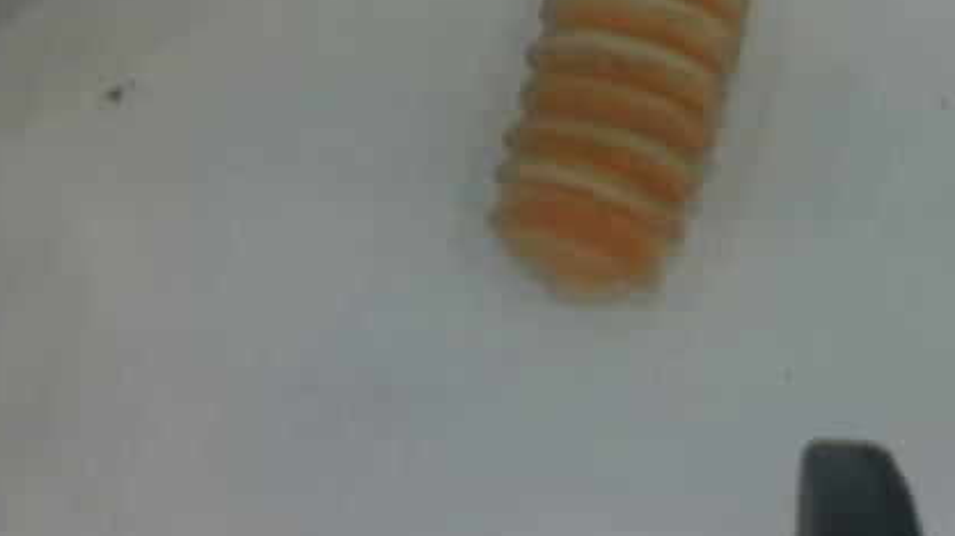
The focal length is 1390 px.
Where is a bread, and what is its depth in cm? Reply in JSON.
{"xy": [621, 74], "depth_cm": 42.6}
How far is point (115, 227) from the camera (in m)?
0.454
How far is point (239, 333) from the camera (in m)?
0.439
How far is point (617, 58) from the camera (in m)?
0.428
